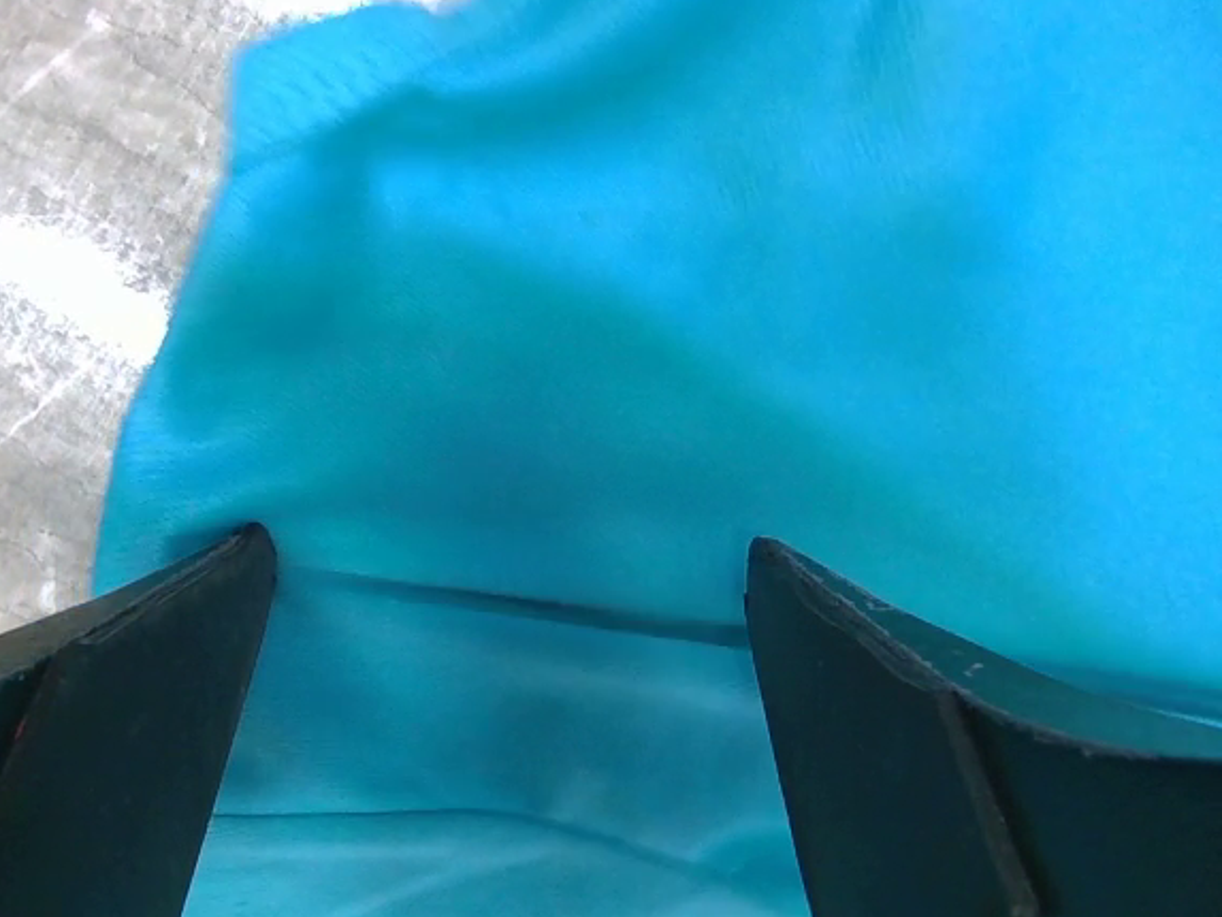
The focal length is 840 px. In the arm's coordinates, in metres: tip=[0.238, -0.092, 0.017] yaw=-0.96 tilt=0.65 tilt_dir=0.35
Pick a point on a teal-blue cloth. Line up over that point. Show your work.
Teal-blue cloth: pixel (604, 274)
Going straight down, the gripper lands at: (493, 529)
Error right in the image ≈ 0.019 m
Error up in the image ≈ 0.049 m
Image right, in the arm's axes = (cos(yaw), sin(yaw)) = (cos(-0.96), sin(-0.96)) = (0.574, -0.819)
Image up, in the arm's axes = (-sin(yaw), cos(yaw)) = (0.819, 0.574)
Move = error right · image right + error up · image up = 0.019 · (0.574, -0.819) + 0.049 · (0.819, 0.574) = (0.051, 0.013) m
Goal = tip + move = (0.238, -0.092) + (0.051, 0.013) = (0.289, -0.079) m
Length of the move = √(0.051² + 0.013²) = 0.053 m
Lined up already (within 0.02 m)? 0.053 ≥ 0.02, so no
